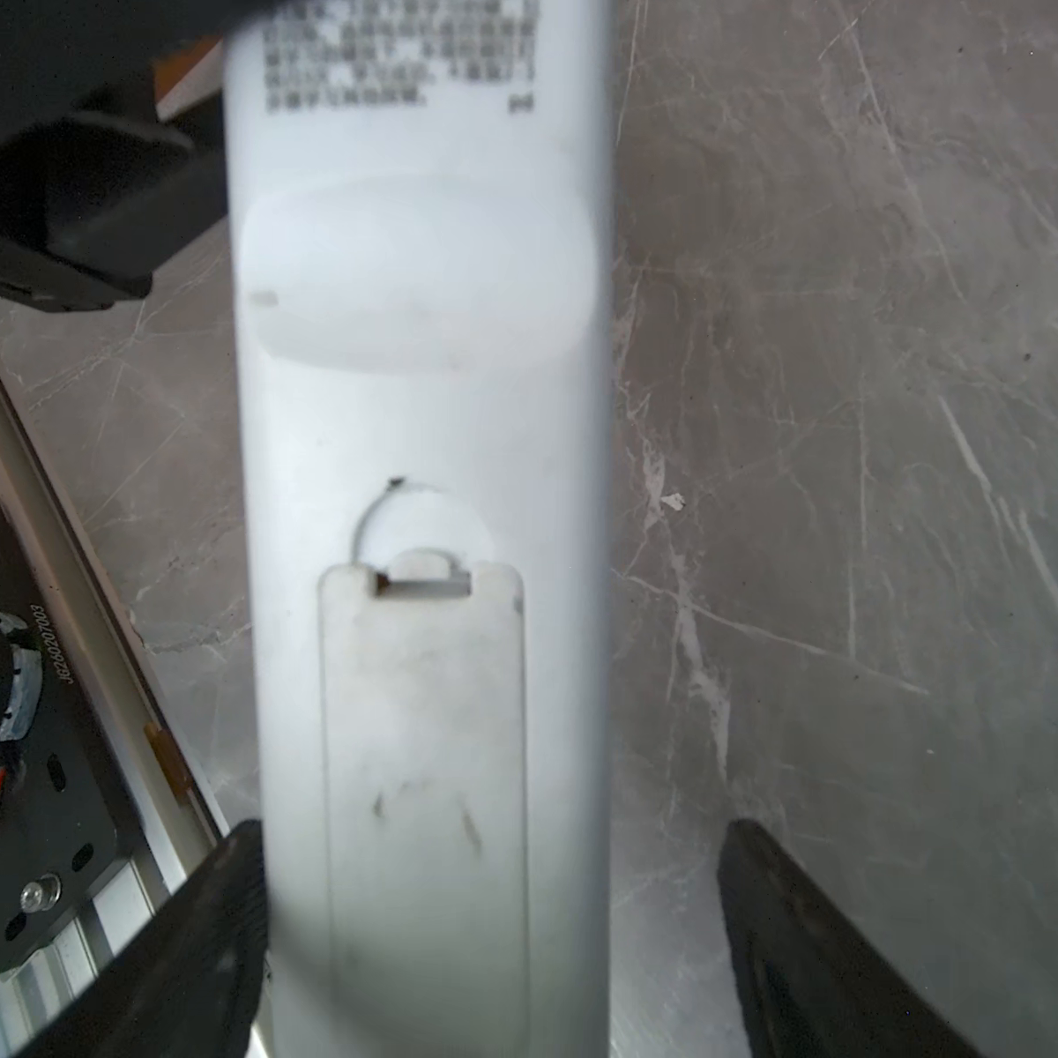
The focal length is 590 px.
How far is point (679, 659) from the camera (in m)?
0.20
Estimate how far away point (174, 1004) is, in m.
0.06
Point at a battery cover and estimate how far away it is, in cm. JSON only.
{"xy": [422, 777], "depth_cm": 7.3}
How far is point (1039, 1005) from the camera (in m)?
0.15
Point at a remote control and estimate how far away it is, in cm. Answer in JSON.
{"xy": [422, 367], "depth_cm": 7.1}
